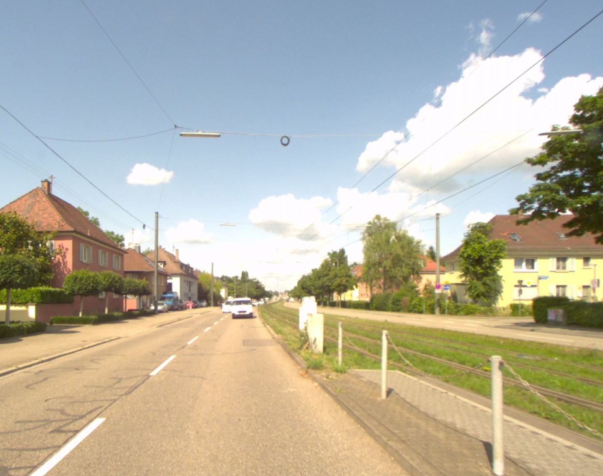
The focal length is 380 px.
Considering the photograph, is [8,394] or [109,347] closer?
[8,394]

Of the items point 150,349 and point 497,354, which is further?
point 497,354

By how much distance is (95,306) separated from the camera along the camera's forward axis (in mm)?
29445

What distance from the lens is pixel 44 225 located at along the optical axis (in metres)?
26.3

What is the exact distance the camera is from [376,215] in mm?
65051

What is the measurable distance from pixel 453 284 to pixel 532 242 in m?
8.05

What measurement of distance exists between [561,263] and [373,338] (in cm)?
3465

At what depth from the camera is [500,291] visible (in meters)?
42.7

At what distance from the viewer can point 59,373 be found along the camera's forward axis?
7.86 m

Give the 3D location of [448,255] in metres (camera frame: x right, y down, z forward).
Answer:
(16.99, 2.62, 51.33)

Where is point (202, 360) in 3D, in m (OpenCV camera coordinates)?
(-2.77, 3.37, 9.88)

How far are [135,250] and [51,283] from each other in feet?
94.4

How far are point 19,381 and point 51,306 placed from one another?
1828 centimetres

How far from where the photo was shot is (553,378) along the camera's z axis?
9593 mm

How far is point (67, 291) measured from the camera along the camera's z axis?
21.2m

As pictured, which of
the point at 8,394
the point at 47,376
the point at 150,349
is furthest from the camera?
the point at 150,349

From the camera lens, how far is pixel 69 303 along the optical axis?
80.8 feet

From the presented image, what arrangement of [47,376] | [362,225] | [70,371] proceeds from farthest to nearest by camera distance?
[362,225] > [70,371] > [47,376]

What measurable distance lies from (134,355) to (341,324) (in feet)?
59.0

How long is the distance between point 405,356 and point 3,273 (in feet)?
51.1

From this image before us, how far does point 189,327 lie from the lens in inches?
879

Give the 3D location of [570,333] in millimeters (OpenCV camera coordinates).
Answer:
(13782, 5326, 23010)

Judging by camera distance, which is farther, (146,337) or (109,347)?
(146,337)
